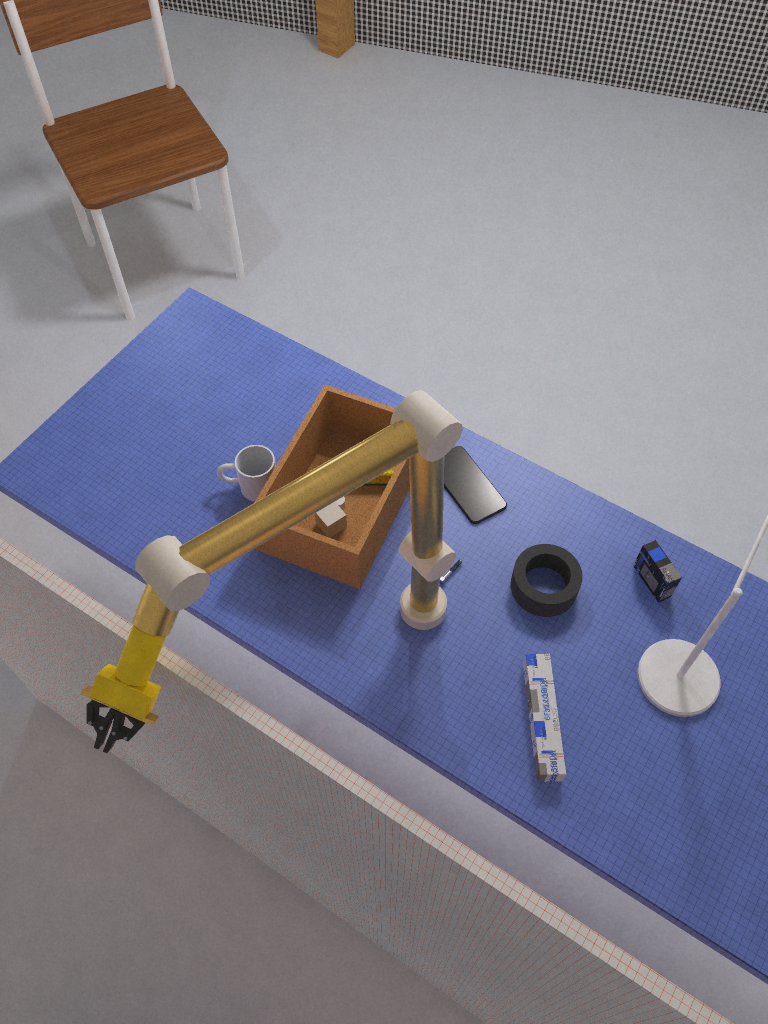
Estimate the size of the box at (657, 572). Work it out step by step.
Actual size: about 8.8 cm
Edge pixels: (641, 549), (672, 593)
Size in the image = sqrt((672 - 641)^2 + (593 - 549)^2) = 54 px
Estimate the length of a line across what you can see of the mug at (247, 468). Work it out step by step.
Actual size: about 8.3 cm
Edge pixels: (237, 483), (264, 446)
Size in the image = sqrt((264 - 237)^2 + (483 - 446)^2) = 46 px
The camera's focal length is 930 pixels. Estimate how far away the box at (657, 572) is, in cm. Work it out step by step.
Depth = focal length * actual size / size in the image = 930 * 8.8 / 54 = 151.6 cm
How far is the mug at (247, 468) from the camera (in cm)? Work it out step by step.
Depth = focal length * actual size / size in the image = 930 * 8.3 / 46 = 167.8 cm
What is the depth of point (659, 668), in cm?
150.1
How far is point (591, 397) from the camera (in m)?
2.773
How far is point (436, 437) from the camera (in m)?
1.087
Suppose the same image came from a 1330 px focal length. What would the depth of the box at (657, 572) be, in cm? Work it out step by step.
Depth = focal length * actual size / size in the image = 1330 * 8.8 / 54 = 216.7 cm
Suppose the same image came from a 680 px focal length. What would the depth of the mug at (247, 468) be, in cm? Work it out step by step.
Depth = focal length * actual size / size in the image = 680 * 8.3 / 46 = 122.7 cm
